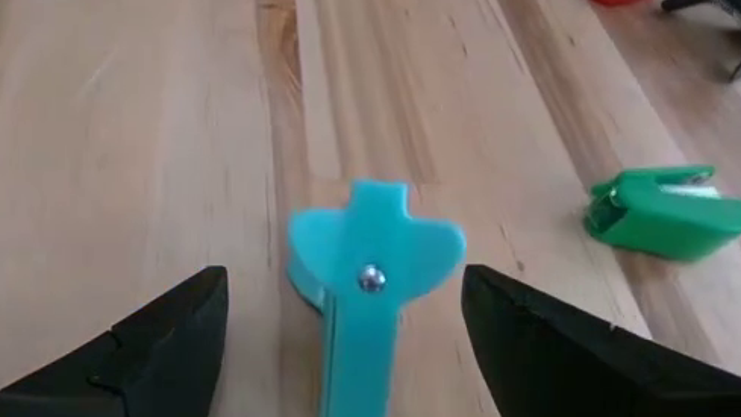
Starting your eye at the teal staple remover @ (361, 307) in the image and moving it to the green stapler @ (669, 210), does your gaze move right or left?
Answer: right
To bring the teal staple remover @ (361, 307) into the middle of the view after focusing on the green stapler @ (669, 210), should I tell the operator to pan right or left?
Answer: left
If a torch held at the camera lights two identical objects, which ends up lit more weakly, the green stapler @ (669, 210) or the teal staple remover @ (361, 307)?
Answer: the green stapler
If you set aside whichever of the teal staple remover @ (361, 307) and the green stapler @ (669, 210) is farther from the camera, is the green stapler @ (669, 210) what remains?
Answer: no
